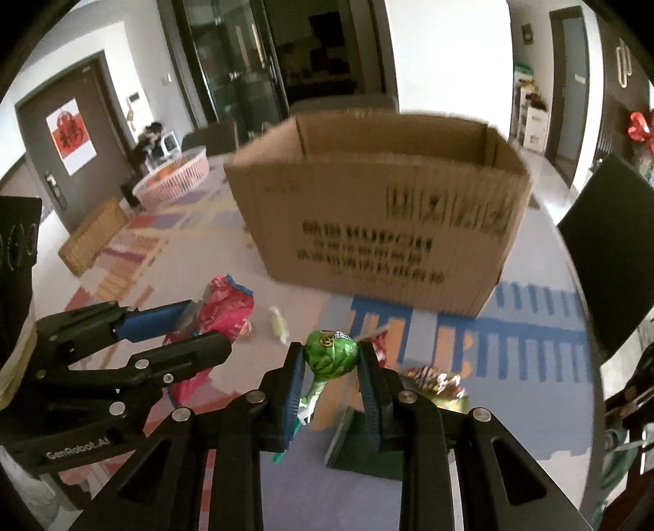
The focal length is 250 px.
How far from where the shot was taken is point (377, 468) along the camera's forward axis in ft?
0.46

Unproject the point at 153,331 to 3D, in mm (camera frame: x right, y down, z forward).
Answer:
(-109, 31, 124)

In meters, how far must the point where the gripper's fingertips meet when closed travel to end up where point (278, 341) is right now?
0.12

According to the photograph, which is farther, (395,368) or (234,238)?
(234,238)

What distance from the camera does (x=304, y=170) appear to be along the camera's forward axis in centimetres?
15.7

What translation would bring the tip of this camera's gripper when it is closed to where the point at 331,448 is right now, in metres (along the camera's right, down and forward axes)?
(0.000, 0.089, 0.031)

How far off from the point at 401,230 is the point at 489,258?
68mm

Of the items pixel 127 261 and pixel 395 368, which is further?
pixel 127 261

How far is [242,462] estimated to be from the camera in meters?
0.05

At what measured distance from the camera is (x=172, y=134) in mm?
1577

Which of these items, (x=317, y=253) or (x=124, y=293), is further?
(x=124, y=293)

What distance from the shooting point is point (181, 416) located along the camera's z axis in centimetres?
6.2

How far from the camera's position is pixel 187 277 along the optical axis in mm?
333

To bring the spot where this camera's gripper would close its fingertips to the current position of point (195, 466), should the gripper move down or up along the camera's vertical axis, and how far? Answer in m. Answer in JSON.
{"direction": "down", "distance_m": 0.017}

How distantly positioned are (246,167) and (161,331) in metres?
0.13

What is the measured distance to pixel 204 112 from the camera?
149.2 centimetres

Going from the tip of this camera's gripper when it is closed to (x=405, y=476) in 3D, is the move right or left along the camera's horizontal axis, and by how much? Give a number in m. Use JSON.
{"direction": "right", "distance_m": 0.018}

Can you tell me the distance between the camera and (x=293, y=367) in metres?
0.09

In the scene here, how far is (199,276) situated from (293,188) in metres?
0.23

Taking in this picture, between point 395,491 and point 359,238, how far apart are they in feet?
0.65

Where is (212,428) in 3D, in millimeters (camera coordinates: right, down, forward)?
(-38, 47, 64)

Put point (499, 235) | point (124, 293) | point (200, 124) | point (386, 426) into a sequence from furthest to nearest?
point (200, 124)
point (124, 293)
point (499, 235)
point (386, 426)

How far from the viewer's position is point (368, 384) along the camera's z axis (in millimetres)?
90

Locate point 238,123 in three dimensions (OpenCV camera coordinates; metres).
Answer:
(-0.702, -1.209, 1.565)

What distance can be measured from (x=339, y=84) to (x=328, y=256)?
10.463 ft

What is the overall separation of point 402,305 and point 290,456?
174 millimetres

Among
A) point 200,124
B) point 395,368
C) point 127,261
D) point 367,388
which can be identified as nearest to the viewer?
point 367,388
